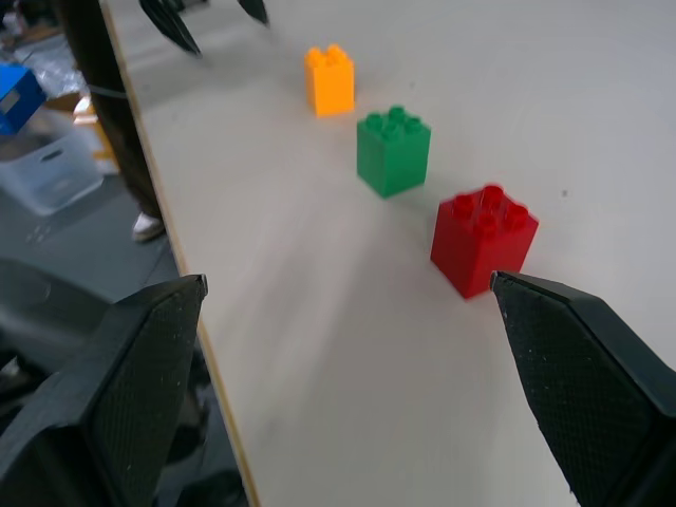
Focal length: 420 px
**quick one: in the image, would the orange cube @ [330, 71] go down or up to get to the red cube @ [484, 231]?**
down

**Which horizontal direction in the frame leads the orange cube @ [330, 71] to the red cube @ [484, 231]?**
right

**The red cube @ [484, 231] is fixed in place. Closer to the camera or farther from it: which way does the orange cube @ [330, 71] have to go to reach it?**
closer

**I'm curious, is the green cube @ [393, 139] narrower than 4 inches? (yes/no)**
yes

